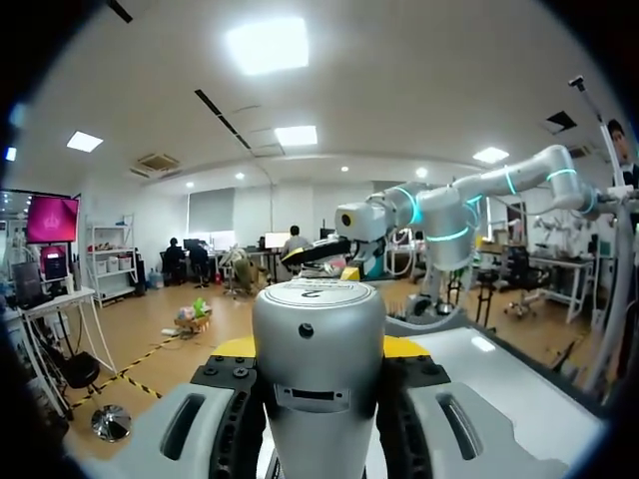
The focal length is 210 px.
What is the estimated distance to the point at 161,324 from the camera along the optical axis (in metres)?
1.999

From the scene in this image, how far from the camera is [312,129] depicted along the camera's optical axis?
2728mm

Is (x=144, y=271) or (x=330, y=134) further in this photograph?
(x=144, y=271)

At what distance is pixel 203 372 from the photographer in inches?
2.42

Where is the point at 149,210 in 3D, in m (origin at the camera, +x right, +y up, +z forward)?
(-4.105, 0.875, 3.631)

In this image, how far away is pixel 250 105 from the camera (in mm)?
1942

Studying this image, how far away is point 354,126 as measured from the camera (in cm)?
267.5

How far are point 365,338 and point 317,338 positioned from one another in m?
0.017

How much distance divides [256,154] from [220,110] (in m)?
1.593

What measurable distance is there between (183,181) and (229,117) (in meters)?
2.611

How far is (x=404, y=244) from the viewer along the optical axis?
4896 mm

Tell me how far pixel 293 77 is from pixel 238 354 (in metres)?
2.280

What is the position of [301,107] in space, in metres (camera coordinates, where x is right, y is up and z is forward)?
(-0.285, 1.692, 2.136)

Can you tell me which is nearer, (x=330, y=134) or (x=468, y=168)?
(x=330, y=134)

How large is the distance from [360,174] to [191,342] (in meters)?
4.512

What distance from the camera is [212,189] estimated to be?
4.703 metres

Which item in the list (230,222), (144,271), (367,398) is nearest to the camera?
(367,398)

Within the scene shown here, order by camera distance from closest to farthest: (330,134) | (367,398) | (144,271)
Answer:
1. (367,398)
2. (330,134)
3. (144,271)

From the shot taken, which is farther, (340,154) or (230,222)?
(230,222)

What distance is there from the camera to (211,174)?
12.410ft

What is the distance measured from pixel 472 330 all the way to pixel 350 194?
15.431ft

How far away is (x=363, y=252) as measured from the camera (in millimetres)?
355

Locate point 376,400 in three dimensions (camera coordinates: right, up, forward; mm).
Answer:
(23, -67, 73)
